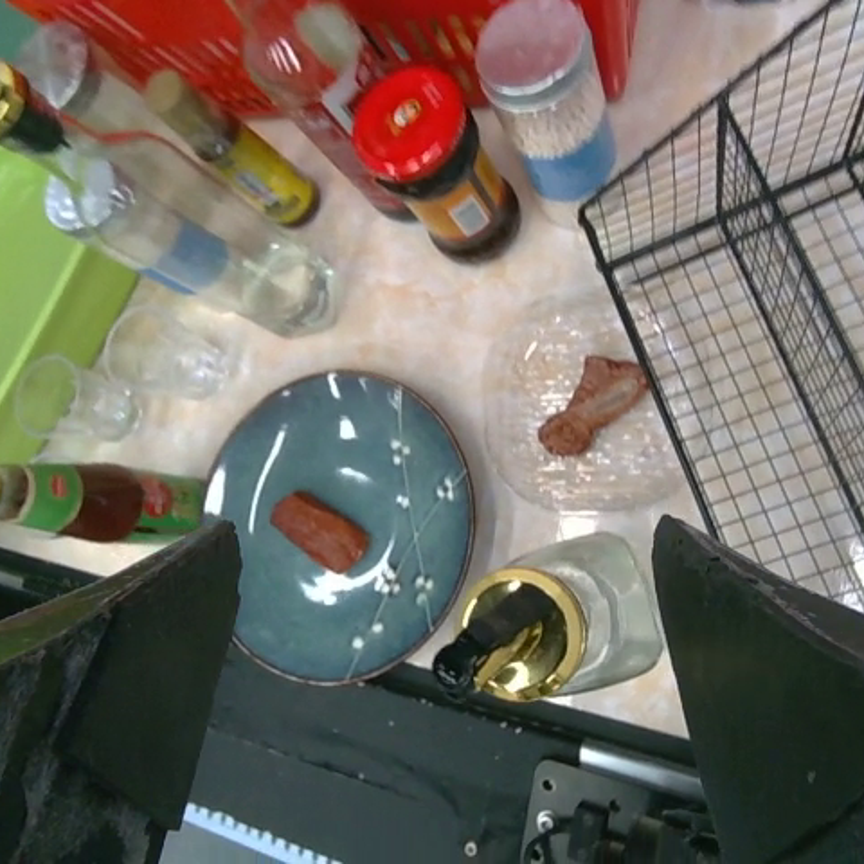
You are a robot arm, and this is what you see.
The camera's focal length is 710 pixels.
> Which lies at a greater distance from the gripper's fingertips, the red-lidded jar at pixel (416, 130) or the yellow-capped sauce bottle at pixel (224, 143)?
the yellow-capped sauce bottle
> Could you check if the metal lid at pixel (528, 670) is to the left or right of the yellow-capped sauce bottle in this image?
right
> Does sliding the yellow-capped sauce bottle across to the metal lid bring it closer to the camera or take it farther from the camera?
closer
